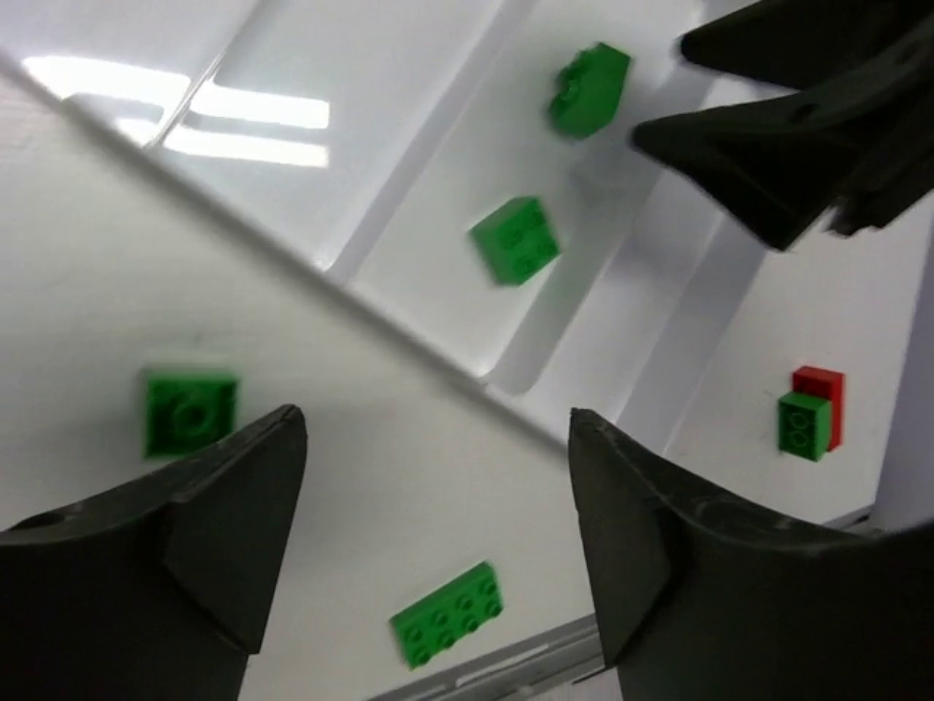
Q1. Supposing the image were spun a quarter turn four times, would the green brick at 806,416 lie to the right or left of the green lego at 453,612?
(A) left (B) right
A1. B

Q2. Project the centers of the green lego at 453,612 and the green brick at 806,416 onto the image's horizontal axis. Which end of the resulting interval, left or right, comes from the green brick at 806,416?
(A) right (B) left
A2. A

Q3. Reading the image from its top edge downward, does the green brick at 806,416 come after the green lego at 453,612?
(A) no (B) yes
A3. A

